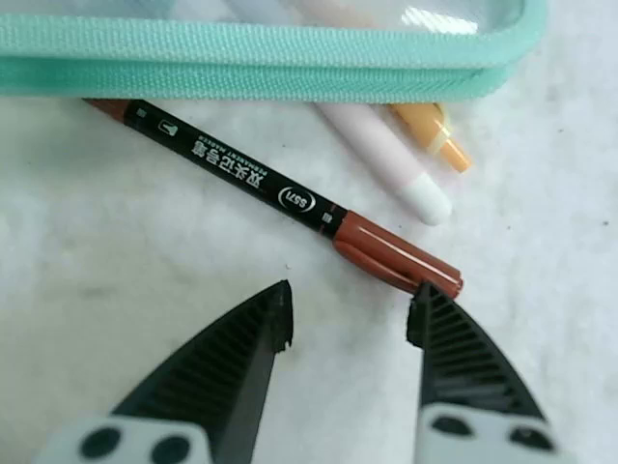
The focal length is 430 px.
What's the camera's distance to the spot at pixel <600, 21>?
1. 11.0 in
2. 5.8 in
2
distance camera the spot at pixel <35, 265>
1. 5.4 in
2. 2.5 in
1
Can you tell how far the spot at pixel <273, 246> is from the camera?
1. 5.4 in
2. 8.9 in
1
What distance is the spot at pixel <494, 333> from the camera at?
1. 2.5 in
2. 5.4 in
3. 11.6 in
2
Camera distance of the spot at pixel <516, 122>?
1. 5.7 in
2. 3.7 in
1
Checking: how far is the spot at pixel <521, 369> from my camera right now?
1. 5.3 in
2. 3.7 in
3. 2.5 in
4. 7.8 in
1
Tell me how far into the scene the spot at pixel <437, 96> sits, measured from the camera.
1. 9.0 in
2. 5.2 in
2
